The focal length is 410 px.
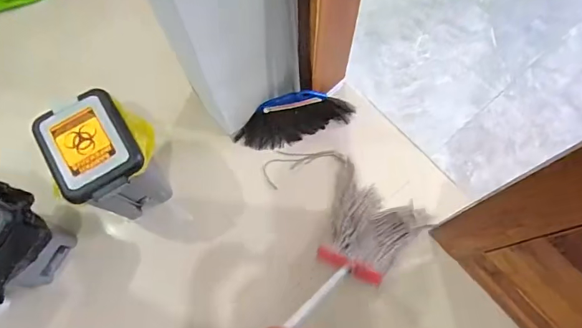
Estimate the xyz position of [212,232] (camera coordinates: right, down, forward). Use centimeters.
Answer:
(-24.6, 21.6, 127.9)

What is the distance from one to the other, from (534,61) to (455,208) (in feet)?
1.998

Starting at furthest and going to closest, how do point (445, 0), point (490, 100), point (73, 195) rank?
point (445, 0)
point (490, 100)
point (73, 195)

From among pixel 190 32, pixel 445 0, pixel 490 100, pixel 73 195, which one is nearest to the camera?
pixel 73 195

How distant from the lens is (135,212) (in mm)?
1153

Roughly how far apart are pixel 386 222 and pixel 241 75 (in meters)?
0.584

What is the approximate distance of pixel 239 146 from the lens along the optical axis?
4.209ft

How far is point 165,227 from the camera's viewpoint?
4.171 feet

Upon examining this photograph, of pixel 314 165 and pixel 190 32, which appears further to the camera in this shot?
pixel 314 165

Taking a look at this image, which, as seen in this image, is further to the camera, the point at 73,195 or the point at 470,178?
the point at 470,178

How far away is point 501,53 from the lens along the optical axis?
4.460 feet

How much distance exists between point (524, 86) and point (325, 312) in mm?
948

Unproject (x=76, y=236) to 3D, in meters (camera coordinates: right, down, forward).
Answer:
(-0.630, 0.212, 1.201)

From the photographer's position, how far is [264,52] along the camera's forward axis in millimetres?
1086

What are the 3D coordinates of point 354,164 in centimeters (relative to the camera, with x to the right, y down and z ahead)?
(20.7, 0.1, 131.3)

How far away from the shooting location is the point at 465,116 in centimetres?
131.9

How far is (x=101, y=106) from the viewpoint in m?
0.949

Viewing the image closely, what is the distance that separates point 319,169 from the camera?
4.039 feet

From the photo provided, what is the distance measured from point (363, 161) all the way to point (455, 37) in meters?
0.528

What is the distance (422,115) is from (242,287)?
79.8 cm

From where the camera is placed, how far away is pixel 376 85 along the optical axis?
4.478 ft

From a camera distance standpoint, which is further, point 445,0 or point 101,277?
point 445,0

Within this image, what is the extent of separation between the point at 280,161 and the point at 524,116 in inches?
30.46
